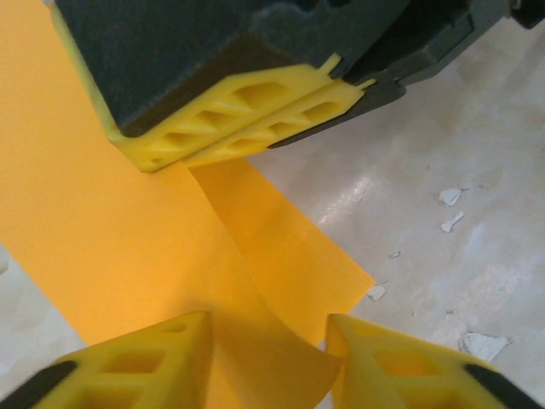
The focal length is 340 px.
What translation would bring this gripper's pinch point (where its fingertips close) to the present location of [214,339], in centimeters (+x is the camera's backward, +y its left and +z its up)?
(-0.1, 1.6, -0.3)

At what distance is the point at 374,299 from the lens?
0.420 feet

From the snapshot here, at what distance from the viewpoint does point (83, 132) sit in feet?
0.317

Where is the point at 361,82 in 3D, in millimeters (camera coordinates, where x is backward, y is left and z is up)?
(-62, -17, 23)

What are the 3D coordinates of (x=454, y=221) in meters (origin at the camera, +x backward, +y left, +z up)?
(-0.129, -0.073, -0.005)

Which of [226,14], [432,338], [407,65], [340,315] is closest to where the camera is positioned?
[226,14]

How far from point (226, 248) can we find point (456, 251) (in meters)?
0.091

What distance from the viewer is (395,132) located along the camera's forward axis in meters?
0.136

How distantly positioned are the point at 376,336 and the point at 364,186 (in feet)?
0.232

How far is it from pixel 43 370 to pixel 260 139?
6.6 cm

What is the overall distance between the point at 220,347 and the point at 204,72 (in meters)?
0.078

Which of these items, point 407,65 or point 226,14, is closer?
point 226,14

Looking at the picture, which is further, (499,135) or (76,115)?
(499,135)

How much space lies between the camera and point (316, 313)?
0.129 meters

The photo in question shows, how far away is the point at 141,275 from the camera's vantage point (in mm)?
100

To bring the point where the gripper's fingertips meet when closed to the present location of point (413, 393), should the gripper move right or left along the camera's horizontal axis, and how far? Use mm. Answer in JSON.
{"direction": "right", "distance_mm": 25}

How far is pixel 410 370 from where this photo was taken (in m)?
0.072

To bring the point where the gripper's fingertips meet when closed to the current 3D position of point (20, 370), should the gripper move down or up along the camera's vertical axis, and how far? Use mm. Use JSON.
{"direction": "down", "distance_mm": 33}

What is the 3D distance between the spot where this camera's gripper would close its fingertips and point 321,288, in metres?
0.042

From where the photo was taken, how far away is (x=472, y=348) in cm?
12.2

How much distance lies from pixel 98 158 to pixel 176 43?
2.54 inches

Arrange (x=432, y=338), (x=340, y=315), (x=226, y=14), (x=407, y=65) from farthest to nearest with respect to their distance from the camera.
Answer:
(x=432, y=338) → (x=340, y=315) → (x=407, y=65) → (x=226, y=14)

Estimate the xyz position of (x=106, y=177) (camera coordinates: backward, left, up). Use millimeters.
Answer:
(-98, 47, 9)

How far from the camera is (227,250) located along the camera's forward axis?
9.2 cm

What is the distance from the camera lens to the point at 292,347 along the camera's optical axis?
0.295 ft

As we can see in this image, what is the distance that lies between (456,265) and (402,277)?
2.1 centimetres

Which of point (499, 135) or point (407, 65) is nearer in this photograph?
point (407, 65)
